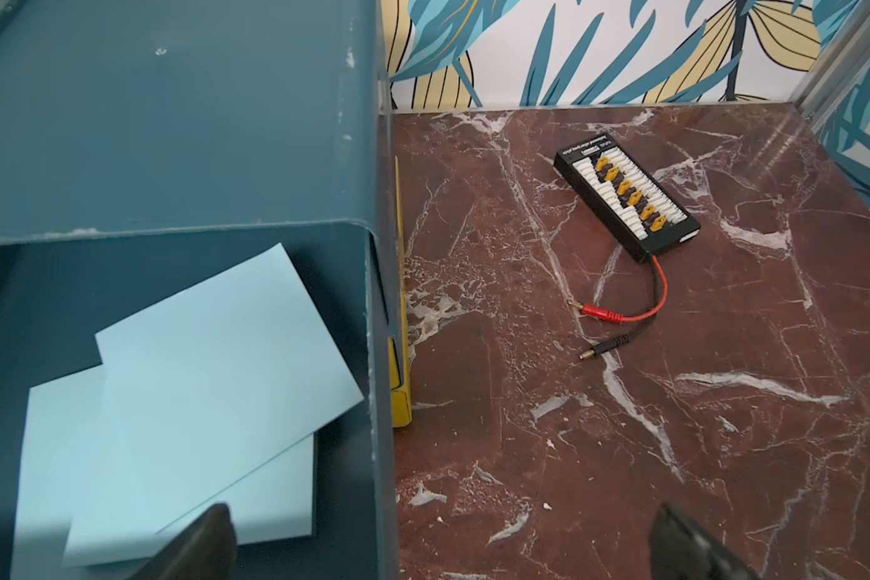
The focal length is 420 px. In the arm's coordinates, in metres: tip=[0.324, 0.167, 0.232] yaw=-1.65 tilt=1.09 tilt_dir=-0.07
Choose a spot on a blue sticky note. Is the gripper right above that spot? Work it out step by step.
Blue sticky note: at (227, 374)
Spot straight below the gripper: (445, 579)
Gap right in the image ≈ -0.088 m
Gap up in the image ≈ 0.056 m
Image right, in the arm's axes = (cos(yaw), sin(yaw)) = (cos(-1.65), sin(-1.65)) = (-0.079, -0.997)
Image up, in the arm's axes = (-sin(yaw), cos(yaw)) = (0.997, -0.079)
Move = gap right * image right + gap up * image up = -0.088 * (-0.079, -0.997) + 0.056 * (0.997, -0.079) = (0.063, 0.083) m
New position = tip + move = (0.324, 0.167) + (0.063, 0.083) = (0.387, 0.250) m
Distance to move = sqrt(0.063^2 + 0.083^2) = 0.104 m
Lined up (within 0.02 m)? 0.104 >= 0.02, so no
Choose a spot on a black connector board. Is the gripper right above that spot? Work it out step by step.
Black connector board: at (643, 216)
Spot straight below the gripper: (445, 579)
Gap right in the image ≈ 0.191 m
Gap up in the image ≈ 0.275 m
Image right, in the arm's axes = (cos(yaw), sin(yaw)) = (cos(-1.65), sin(-1.65)) = (-0.079, -0.997)
Image up, in the arm's axes = (-sin(yaw), cos(yaw)) = (0.997, -0.079)
Move = gap right * image right + gap up * image up = 0.191 * (-0.079, -0.997) + 0.275 * (0.997, -0.079) = (0.259, -0.212) m
New position = tip + move = (0.324, 0.167) + (0.259, -0.212) = (0.583, -0.045) m
Distance to move = sqrt(0.259^2 + (-0.212)^2) = 0.335 m
Lined up (within 0.02 m)? 0.335 >= 0.02, so no
